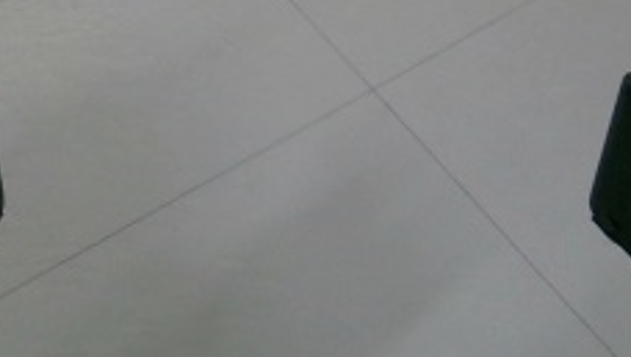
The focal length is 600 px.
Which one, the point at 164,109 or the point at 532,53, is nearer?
the point at 164,109

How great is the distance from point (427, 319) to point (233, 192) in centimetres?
6.2

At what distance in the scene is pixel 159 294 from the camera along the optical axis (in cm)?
15.3

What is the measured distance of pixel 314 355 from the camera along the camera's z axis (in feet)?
0.504

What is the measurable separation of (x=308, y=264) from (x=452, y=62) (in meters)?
0.091

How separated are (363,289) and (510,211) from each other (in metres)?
0.053

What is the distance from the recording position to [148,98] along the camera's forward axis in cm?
17.9

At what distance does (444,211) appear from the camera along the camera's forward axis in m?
0.180

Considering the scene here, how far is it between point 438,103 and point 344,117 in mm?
33

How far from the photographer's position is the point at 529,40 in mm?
219

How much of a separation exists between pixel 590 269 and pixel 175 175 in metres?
0.121

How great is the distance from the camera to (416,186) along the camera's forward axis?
0.182 m

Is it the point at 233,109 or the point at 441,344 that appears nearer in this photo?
the point at 441,344

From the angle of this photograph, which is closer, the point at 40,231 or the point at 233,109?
the point at 40,231

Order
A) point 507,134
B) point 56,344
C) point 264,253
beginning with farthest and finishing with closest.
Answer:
point 507,134, point 264,253, point 56,344

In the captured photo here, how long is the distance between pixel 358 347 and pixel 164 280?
0.052 metres

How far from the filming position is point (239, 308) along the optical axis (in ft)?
0.510

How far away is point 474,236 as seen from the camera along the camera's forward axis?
7.02 inches

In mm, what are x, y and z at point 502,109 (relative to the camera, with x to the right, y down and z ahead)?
(61, -23, 202)

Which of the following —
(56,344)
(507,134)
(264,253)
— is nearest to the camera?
(56,344)

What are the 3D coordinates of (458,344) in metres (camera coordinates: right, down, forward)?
(0.036, 0.043, 0.162)

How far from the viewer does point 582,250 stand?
18.3 centimetres

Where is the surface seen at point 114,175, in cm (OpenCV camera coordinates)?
(-5.7, -0.1, 16.6)
